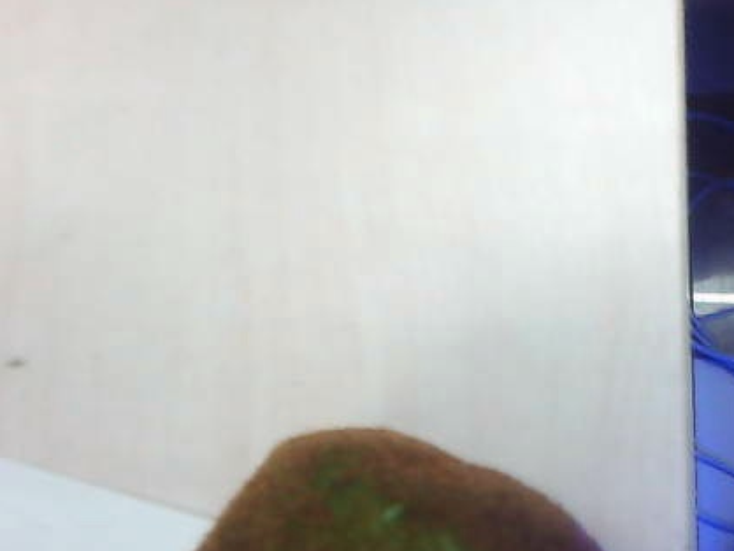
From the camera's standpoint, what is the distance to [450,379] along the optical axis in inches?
5.91

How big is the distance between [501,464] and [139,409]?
0.071 metres

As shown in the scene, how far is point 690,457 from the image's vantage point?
0.463 feet

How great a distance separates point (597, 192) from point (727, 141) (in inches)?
31.91

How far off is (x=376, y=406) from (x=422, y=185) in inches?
1.75

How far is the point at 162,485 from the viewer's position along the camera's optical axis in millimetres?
155

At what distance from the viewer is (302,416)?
154 mm

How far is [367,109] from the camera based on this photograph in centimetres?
16.2

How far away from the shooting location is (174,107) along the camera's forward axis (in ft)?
0.555

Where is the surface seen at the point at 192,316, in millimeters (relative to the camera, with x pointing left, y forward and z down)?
(35, 161, 8)

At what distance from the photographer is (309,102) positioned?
0.165 m

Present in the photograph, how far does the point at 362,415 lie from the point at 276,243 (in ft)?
0.126

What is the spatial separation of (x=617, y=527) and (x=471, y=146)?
0.076 metres

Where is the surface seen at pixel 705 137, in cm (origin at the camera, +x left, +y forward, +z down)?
(-37.6, 87.3, -15.3)

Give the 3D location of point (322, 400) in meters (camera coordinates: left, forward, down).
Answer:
(0.009, 0.154, 0.024)

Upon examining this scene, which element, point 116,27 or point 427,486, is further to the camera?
point 116,27

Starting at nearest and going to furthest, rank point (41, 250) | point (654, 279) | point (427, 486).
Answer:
point (427, 486)
point (654, 279)
point (41, 250)

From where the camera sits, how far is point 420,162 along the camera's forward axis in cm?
15.9

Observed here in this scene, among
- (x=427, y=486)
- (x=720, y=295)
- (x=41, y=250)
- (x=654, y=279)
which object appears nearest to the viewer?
(x=427, y=486)

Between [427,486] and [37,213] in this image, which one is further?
[37,213]

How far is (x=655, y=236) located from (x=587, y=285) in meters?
0.016

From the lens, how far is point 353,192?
0.524 feet

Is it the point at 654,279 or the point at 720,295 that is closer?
the point at 654,279
